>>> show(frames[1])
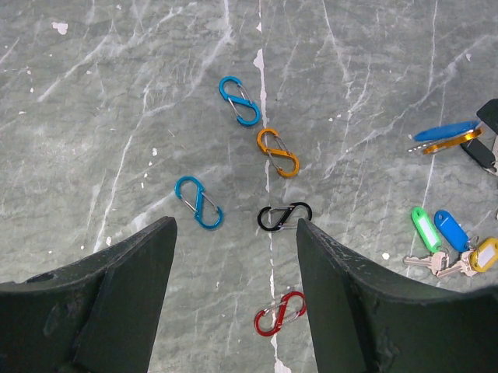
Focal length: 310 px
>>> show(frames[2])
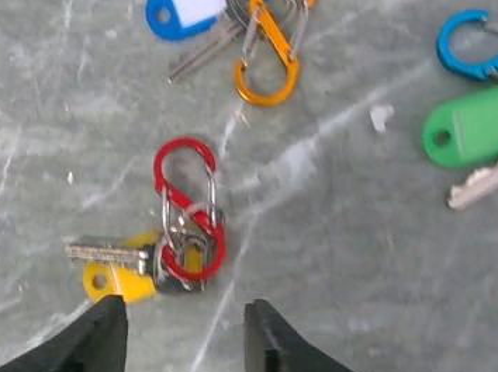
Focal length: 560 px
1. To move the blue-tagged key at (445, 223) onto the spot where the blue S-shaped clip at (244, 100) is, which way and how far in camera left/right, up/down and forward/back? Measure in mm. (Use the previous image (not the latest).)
208 left / 118 up / 32 back
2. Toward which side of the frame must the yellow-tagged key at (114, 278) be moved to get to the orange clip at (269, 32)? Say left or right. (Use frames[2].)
right
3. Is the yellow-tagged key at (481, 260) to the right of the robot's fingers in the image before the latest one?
yes
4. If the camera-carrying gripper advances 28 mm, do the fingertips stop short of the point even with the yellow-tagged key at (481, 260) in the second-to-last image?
yes
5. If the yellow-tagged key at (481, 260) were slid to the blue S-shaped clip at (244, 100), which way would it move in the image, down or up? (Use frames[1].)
up
